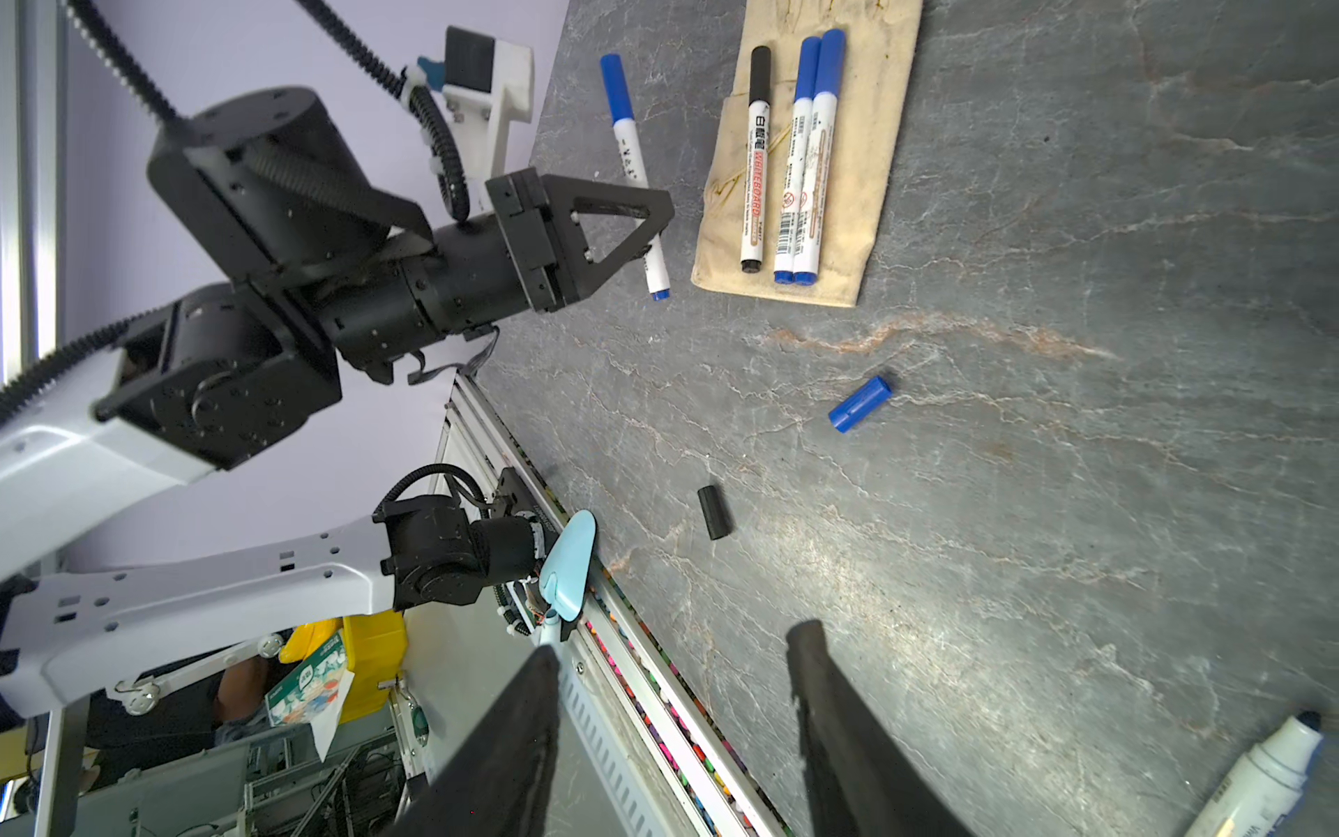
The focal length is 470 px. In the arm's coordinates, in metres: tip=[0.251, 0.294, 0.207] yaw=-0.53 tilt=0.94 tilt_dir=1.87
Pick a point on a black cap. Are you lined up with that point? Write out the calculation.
Black cap: pixel (760, 68)
Going straight down, the gripper lands at: (951, 543)
Error right in the image: about -0.091 m
Error up in the image: about 0.278 m
Image right, in the arm's axes = (cos(yaw), sin(yaw)) = (cos(-0.53), sin(-0.53)) = (0.863, -0.506)
Image up, in the arm's axes = (-sin(yaw), cos(yaw)) = (0.506, 0.863)
Move = error right * image right + error up * image up = -0.091 * (0.863, -0.506) + 0.278 * (0.506, 0.863) = (0.062, 0.286) m
New position = tip + move = (0.251, 0.294) + (0.062, 0.286) = (0.313, 0.580) m
Distance to move = sqrt(0.062^2 + 0.286^2) = 0.293 m
Lined up (within 0.02 m)? 0.293 >= 0.02, so no
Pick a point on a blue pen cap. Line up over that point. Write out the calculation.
Blue pen cap: pixel (811, 44)
Going straight down, the gripper lands at: (951, 543)
Error right in the image: about -0.055 m
Error up in the image: about 0.272 m
Image right, in the arm's axes = (cos(yaw), sin(yaw)) = (cos(-0.53), sin(-0.53)) = (0.863, -0.506)
Image up, in the arm's axes = (-sin(yaw), cos(yaw)) = (0.506, 0.863)
Move = error right * image right + error up * image up = -0.055 * (0.863, -0.506) + 0.272 * (0.506, 0.863) = (0.090, 0.263) m
New position = tip + move = (0.251, 0.294) + (0.090, 0.263) = (0.341, 0.557) m
Distance to move = sqrt(0.090^2 + 0.263^2) = 0.278 m
Lined up before moving (within 0.02 m)? 0.278 >= 0.02, so no
